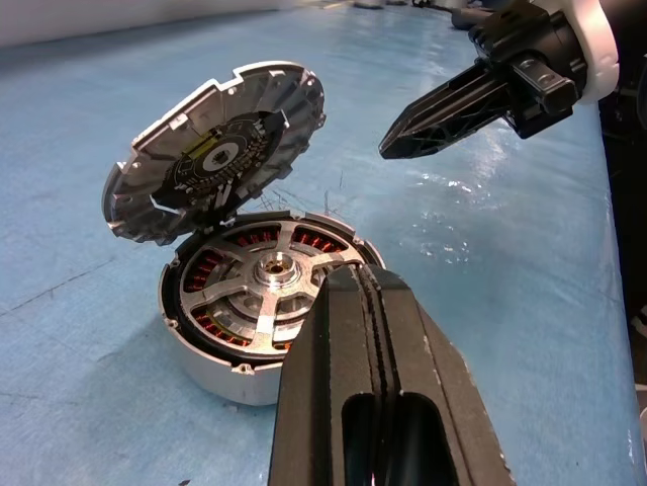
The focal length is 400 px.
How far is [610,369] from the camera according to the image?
183 millimetres

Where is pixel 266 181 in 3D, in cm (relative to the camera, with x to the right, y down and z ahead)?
(-2.7, -2.9, 18.8)

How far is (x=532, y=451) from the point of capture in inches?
5.94

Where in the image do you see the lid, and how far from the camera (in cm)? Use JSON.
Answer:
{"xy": [218, 152], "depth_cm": 15.1}

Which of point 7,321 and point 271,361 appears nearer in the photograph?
point 271,361

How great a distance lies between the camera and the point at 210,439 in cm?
14.8

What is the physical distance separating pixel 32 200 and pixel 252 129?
0.638 ft

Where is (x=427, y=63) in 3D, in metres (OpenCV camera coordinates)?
(0.155, -0.272, 0.594)

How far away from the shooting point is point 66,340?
0.177m

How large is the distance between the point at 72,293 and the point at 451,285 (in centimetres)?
19.9

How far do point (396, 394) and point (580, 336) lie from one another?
0.596 ft

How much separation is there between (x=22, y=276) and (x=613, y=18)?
320 millimetres

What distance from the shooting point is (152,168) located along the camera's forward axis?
0.131m

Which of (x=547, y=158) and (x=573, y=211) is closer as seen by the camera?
(x=573, y=211)

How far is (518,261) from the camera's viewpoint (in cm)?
24.0

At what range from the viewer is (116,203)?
0.133 metres

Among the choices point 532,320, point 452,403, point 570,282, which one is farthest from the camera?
point 570,282

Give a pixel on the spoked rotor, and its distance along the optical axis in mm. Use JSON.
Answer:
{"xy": [271, 288], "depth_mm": 166}

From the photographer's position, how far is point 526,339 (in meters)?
0.194
